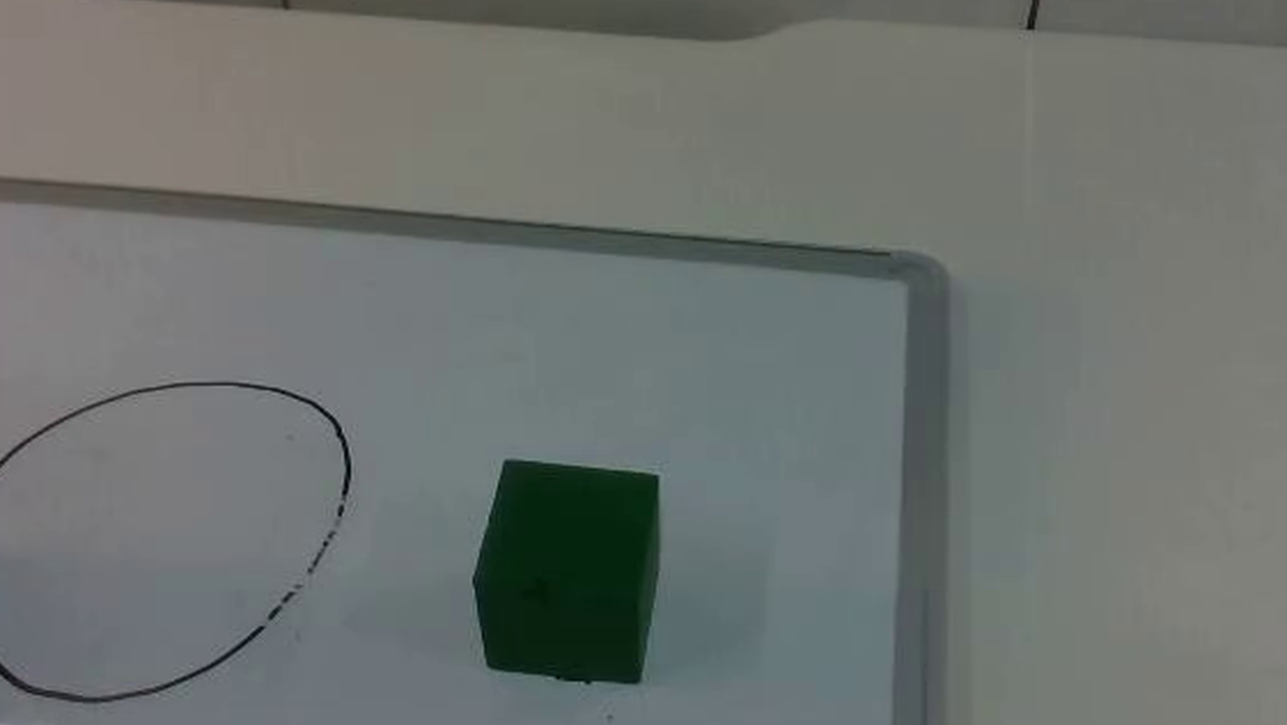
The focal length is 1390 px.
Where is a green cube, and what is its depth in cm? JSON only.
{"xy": [572, 547], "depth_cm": 41.8}
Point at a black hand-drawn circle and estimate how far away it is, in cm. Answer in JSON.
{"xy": [180, 386], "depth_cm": 53.0}
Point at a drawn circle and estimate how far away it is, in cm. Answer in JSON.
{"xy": [56, 515], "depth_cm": 48.8}
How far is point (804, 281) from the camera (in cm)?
57.4
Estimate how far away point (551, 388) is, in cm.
53.1
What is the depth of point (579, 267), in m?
0.578
